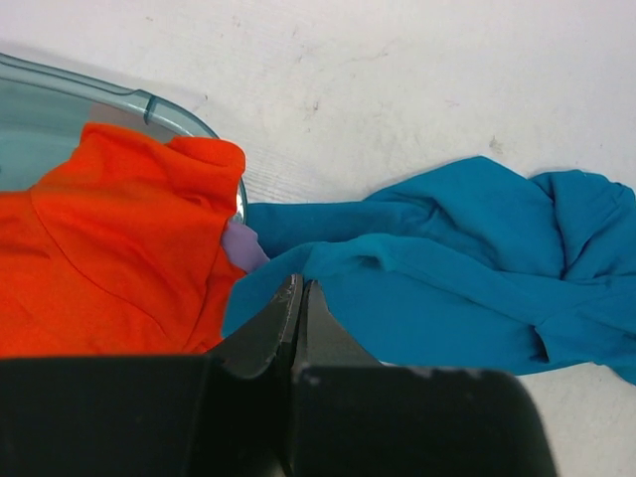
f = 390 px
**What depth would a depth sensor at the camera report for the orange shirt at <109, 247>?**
23.3 centimetres

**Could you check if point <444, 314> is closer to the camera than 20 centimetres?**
no

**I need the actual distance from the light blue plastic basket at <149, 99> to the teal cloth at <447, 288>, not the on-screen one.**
29.1 centimetres

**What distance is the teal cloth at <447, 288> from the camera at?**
36.7 centimetres

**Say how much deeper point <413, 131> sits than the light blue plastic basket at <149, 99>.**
13.4 centimetres

